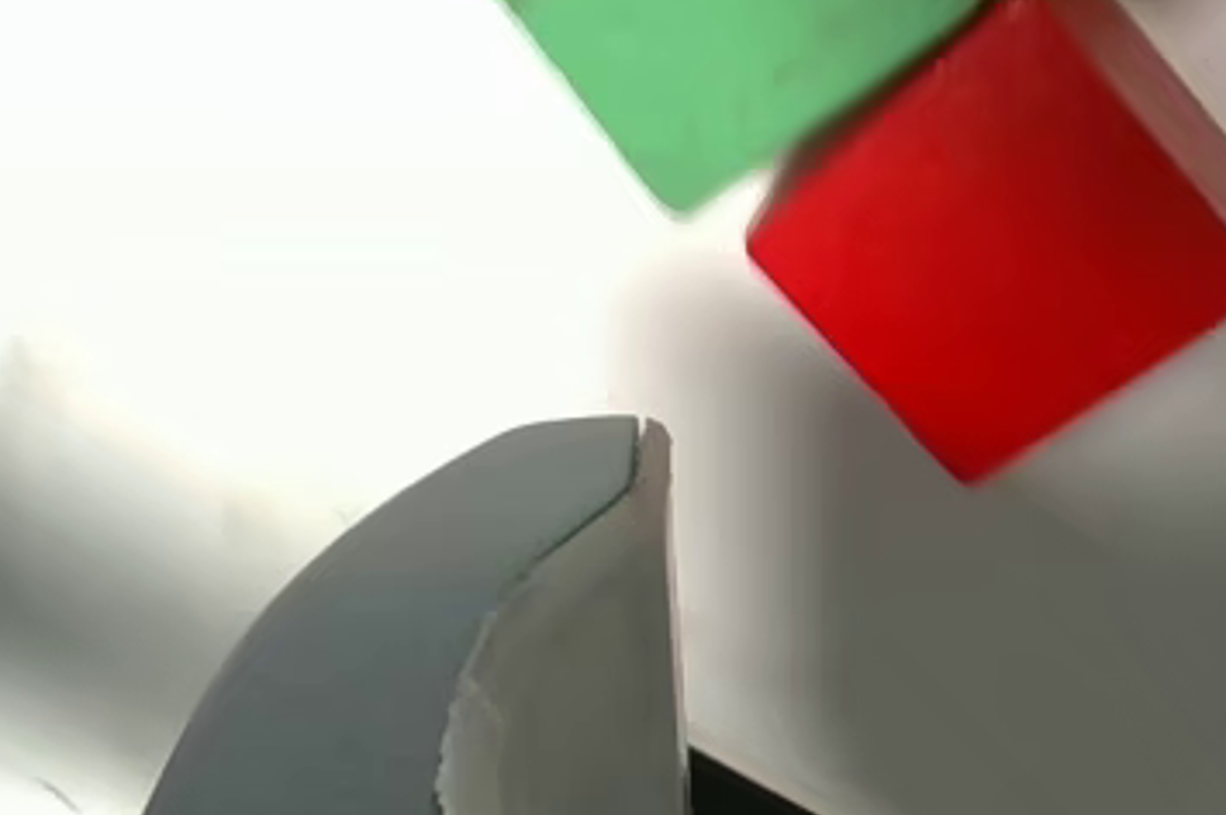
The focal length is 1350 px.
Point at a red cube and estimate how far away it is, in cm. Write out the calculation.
Location: (1034, 226)
Edge pixels: (897, 90), (1153, 367)
Size in pixels = √((1153 - 897)² + (367 - 90)²) = 377 px
Real size ≈ 3.9 cm
Depth = focal length · real size / size in pixels = 1350 · 3.9 / 377 = 14.0 cm
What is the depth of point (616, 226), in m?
0.195
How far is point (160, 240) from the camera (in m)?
0.217
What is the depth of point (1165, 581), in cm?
20.3
